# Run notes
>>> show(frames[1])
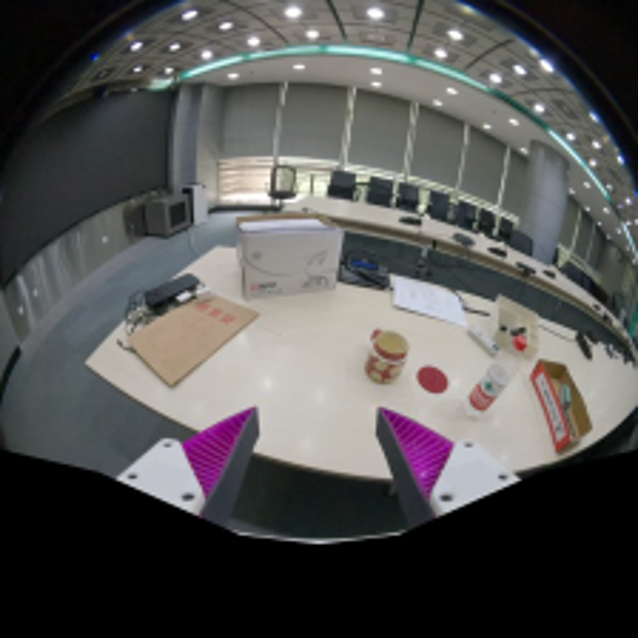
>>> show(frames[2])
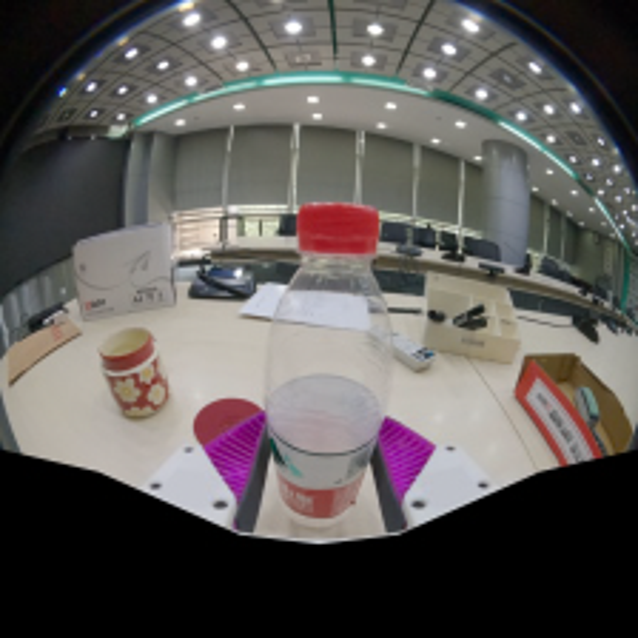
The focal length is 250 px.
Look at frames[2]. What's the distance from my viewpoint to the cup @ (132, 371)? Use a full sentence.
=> The estimated depth of the cup @ (132, 371) from the camera is 212 mm.
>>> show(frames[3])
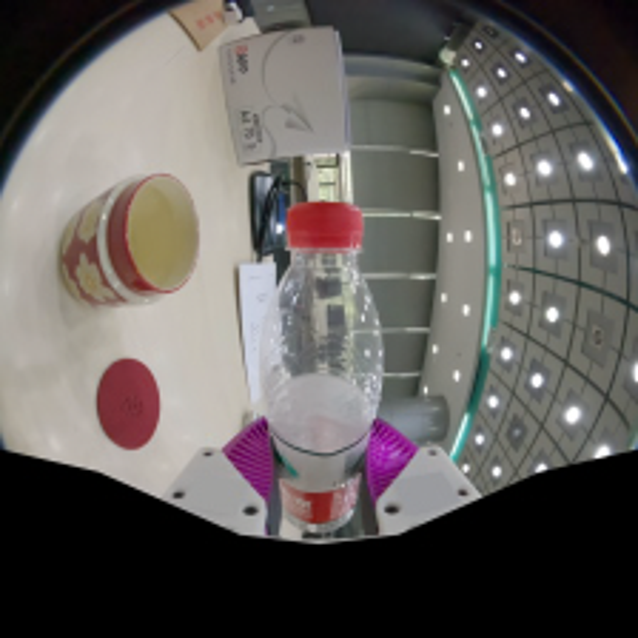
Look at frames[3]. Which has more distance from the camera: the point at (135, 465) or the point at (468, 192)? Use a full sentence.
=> Seen from the camera, of the point at (468, 192) and the point at (135, 465) the further one is the point at (468, 192).
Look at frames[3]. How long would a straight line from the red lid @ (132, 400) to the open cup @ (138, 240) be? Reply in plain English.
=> Straight-line distance, the red lid @ (132, 400) to the open cup @ (138, 240): 163 mm.
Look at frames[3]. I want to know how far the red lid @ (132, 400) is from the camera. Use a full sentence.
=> Judging by eye, the red lid @ (132, 400) is 175 mm from the camera.
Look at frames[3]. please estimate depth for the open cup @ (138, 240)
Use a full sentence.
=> The picture puts the open cup @ (138, 240) at a depth of 100 mm.
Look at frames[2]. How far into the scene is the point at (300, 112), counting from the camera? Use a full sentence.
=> The point at (300, 112) lies at roughly 3274 mm from the camera.
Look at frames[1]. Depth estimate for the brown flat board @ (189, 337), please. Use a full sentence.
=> The estimated depth of the brown flat board @ (189, 337) from the camera is 595 mm.
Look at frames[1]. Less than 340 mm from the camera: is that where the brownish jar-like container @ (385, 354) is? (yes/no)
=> No
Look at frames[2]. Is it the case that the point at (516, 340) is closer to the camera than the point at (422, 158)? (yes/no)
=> Yes
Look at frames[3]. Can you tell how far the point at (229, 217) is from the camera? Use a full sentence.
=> The point at (229, 217) sits 404 mm from the camera.
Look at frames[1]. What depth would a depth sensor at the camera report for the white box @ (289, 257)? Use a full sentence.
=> In camera coordinates, the white box @ (289, 257) has a depth of 735 mm.
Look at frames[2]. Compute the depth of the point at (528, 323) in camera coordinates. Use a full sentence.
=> Along the camera's viewing axis, the point at (528, 323) is 620 mm out.
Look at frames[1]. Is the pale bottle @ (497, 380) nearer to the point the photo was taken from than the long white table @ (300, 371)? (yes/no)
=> Yes
